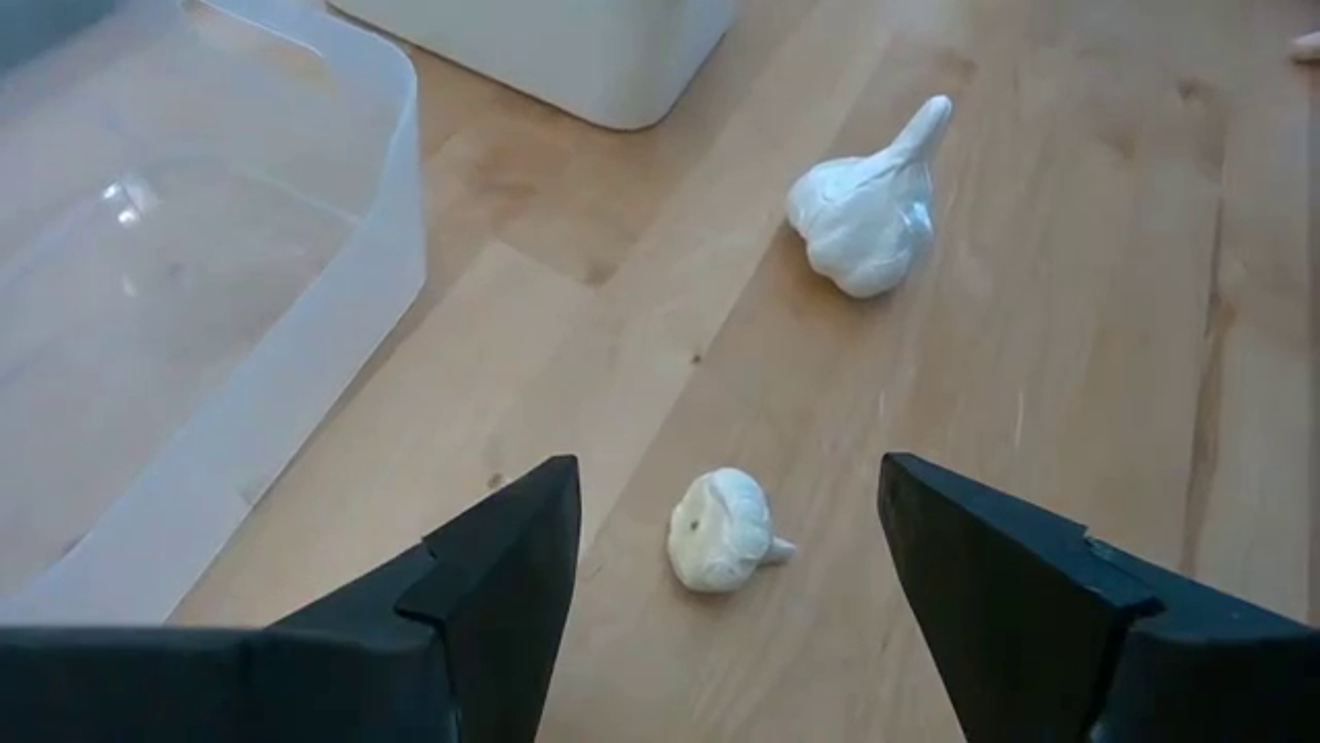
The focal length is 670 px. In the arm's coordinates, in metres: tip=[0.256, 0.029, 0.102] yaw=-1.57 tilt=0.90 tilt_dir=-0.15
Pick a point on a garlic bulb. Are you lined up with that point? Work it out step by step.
Garlic bulb: at (727, 543)
Going straight down, the gripper lands at: (633, 623)
Error right in the image ~ 0.023 m
Error up in the image ~ 0.017 m
Image right, in the arm's axes = (cos(yaw), sin(yaw)) = (cos(-1.57), sin(-1.57)) = (0.001, -1.000)
Image up, in the arm's axes = (-sin(yaw), cos(yaw)) = (1.000, 0.001)
Move = error right * image right + error up * image up = 0.023 * (0.001, -1.000) + 0.017 * (1.000, 0.001) = (0.017, -0.023) m
New position = tip + move = (0.256, 0.029) + (0.017, -0.023) = (0.273, 0.006) m
Length of the move = sqrt(0.017**2 + (-0.023)**2) = 0.029 m
Lined up (within 0.02 m)? 0.029 >= 0.02, so no
